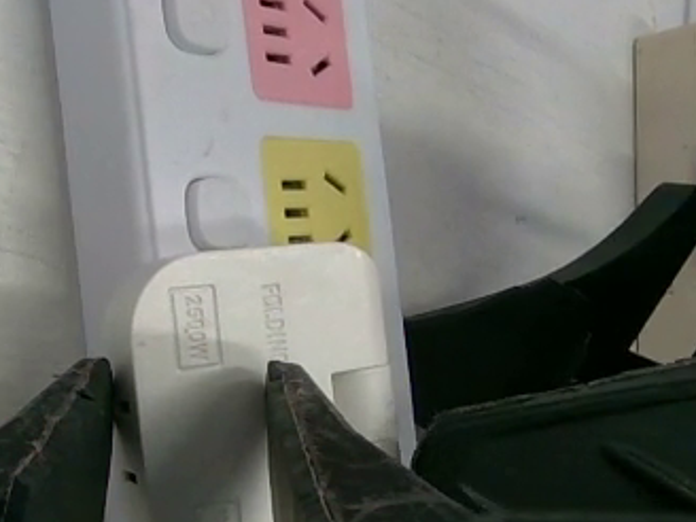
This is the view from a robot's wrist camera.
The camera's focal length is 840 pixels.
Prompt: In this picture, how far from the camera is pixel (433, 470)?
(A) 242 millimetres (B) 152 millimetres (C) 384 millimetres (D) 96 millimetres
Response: (B)

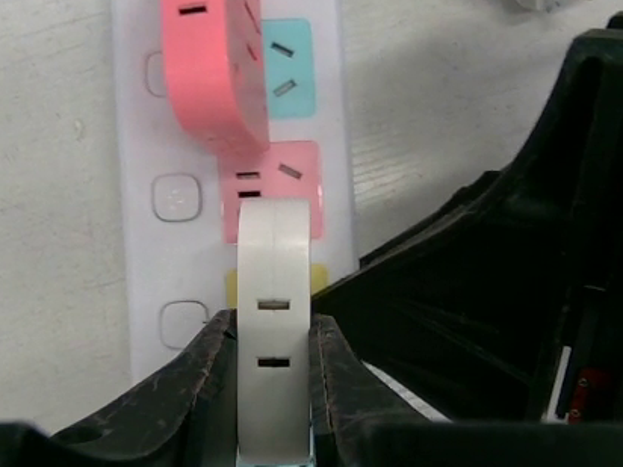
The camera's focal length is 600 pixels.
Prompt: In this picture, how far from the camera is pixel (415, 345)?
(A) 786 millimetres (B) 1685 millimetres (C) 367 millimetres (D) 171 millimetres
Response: (D)

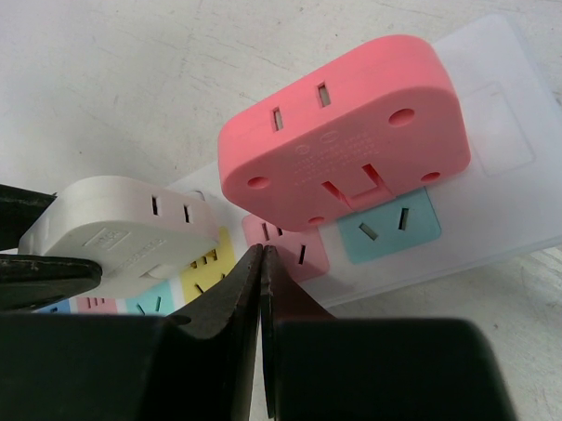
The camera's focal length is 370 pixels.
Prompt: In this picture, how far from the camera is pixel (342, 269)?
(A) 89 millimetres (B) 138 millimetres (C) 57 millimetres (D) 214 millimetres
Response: (B)

